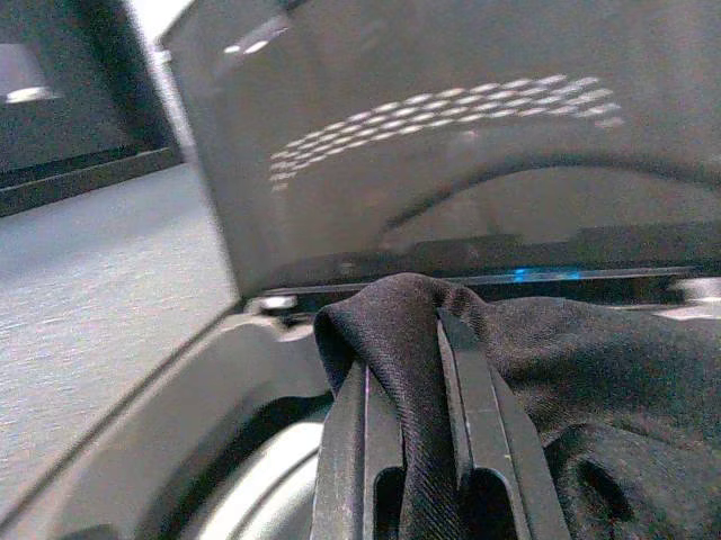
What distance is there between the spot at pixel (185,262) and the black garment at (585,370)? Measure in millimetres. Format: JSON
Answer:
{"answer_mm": 581}
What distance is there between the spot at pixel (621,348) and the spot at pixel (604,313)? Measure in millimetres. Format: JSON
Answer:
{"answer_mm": 13}
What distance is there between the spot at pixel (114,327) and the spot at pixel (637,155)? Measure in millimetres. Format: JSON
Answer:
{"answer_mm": 538}
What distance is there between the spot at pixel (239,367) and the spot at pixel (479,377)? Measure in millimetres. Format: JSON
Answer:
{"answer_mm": 396}
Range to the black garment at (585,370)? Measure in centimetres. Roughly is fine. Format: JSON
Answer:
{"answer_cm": 11}
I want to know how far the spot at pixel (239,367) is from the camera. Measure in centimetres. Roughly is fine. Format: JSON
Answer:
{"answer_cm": 44}
